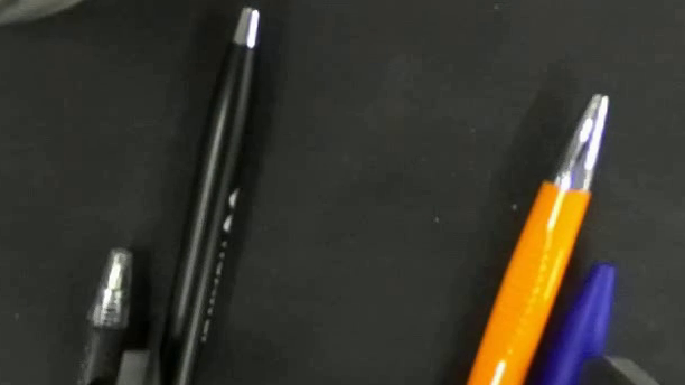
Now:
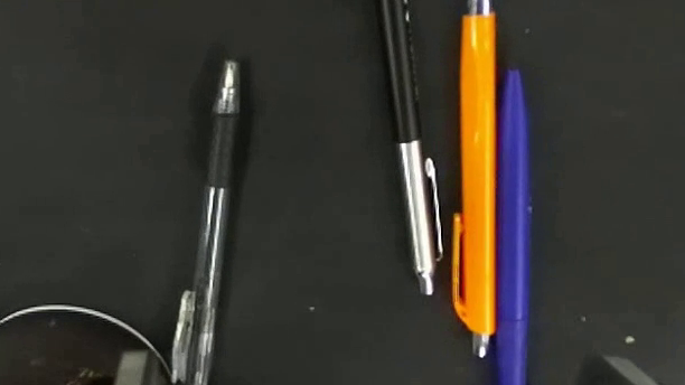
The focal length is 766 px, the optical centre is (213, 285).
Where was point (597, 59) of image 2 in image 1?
[617, 249]
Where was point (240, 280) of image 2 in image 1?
out of view
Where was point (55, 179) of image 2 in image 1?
out of view
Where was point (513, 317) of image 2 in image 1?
out of view
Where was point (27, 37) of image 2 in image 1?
out of view
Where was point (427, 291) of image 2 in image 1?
out of view
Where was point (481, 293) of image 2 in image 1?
out of view
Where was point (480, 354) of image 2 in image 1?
out of view
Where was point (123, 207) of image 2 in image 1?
out of view
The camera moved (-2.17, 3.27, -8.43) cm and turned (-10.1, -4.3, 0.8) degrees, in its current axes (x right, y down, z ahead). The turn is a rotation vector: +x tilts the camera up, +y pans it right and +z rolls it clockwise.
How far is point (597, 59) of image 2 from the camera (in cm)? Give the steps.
Match in image 1: (617, 249)
Lens distortion: small
Without the rotation = (617, 249) rotated by (10.1, 4.3, -0.8) degrees = (704, 100)
Shift in x = 704 - 597 = 107 px
Pixels from centre = 704 - 213 = 491 px
Depth = (focal length × move right - pixels from centre × move ahead) / shift = (766 × (-2.17) - 491 × (-8.43)) / 107 = (-1662.22 - (-4139.13)) / 107 = 2476.91 / 107 = 23.1 cm
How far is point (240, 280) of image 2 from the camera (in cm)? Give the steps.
Match in image 1: out of view, so can't triangulate
Estimated depth ≈ 28.1 cm
